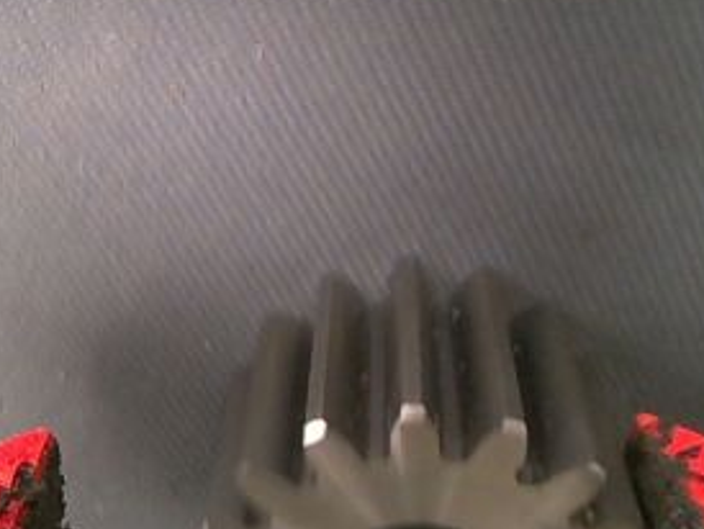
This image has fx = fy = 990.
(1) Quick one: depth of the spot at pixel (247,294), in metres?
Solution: Roughly 0.106 metres.
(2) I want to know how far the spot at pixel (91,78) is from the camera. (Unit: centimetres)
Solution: Roughly 9.3 centimetres.
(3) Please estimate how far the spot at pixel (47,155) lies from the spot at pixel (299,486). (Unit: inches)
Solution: Roughly 1.6 inches.
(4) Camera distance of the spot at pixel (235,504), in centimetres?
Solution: Roughly 8.6 centimetres.
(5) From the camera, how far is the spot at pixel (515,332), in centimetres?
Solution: Roughly 10.2 centimetres.
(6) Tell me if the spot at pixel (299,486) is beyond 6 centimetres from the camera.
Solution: Yes.
